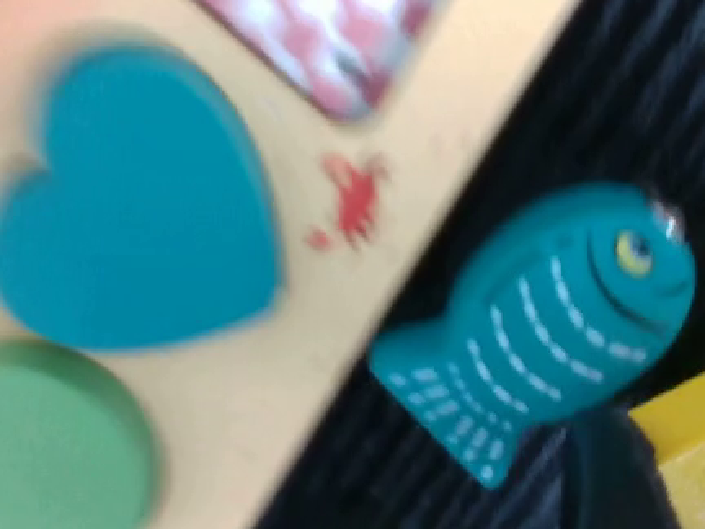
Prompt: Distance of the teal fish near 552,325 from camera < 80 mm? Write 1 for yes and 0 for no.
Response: 0

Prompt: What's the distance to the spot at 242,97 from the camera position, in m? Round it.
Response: about 0.12 m

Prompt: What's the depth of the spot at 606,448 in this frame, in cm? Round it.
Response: about 10 cm

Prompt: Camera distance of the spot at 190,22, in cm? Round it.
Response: about 11 cm

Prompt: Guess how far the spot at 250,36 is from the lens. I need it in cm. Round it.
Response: about 12 cm

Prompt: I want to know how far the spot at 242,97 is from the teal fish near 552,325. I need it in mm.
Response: about 49 mm

